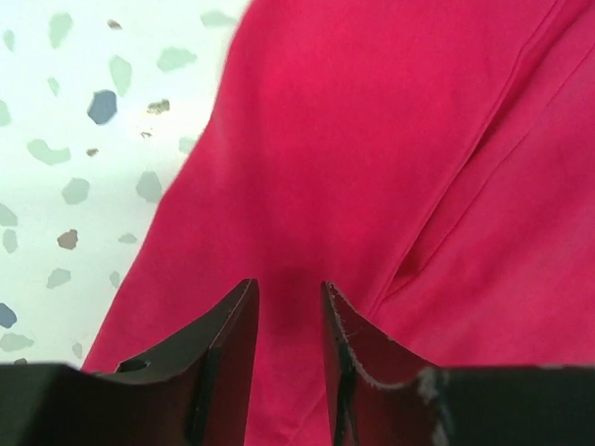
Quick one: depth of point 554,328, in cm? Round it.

approx. 18 centimetres

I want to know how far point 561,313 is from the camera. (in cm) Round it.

approx. 18 centimetres

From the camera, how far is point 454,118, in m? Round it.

approx. 0.16 metres

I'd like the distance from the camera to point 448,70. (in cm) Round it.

approx. 16 centimetres

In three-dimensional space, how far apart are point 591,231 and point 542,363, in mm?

approx. 68 millimetres

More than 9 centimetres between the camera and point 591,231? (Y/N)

Y

